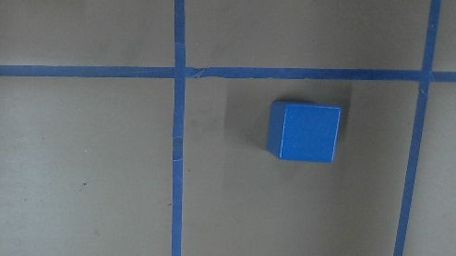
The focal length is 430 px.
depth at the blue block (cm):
37.6
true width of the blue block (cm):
6.2
